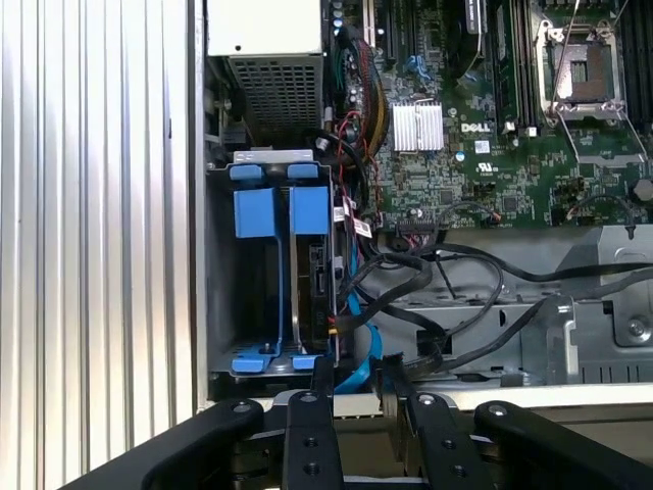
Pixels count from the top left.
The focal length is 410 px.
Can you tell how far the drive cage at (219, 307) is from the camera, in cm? 24.9
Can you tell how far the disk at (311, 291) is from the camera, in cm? 22.4
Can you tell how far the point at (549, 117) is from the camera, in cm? 36.6
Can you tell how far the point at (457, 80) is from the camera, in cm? 36.7
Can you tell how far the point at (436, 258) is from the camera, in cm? 35.5
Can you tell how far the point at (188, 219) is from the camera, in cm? 36.6
